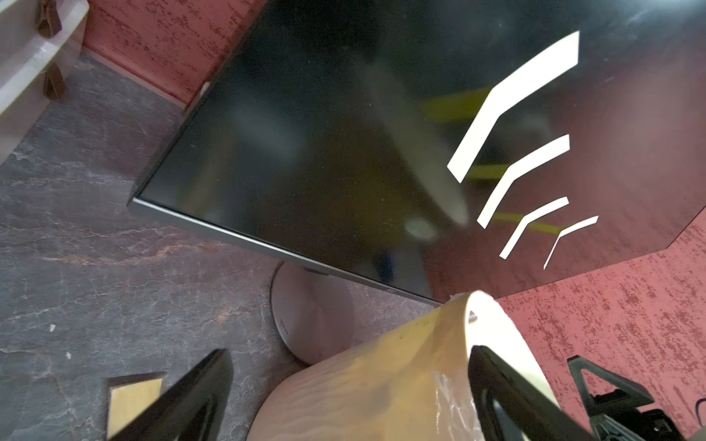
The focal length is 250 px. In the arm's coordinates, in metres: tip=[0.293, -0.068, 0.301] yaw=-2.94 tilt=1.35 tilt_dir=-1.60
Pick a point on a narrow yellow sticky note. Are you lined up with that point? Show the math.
Narrow yellow sticky note: pixel (133, 397)
Going straight down, the gripper lands at: (134, 432)
Offset right in the picture ≈ -0.016 m
Offset up in the picture ≈ 0.024 m
Picture right, in the arm's axes = (cos(yaw), sin(yaw)) = (cos(-2.94), sin(-2.94)) = (-0.980, -0.200)
Picture up, in the arm's axes = (-sin(yaw), cos(yaw)) = (0.200, -0.980)
Move = offset right × picture right + offset up × picture up = -0.016 × (-0.980, -0.200) + 0.024 × (0.200, -0.980) = (0.020, -0.020) m
Goal = tip + move = (0.293, -0.068) + (0.020, -0.020) = (0.313, -0.088) m
Distance to move = √(0.020² + (-0.020)²) = 0.028 m
Lined up (within 0.02 m)? 0.028 ≥ 0.02, so no
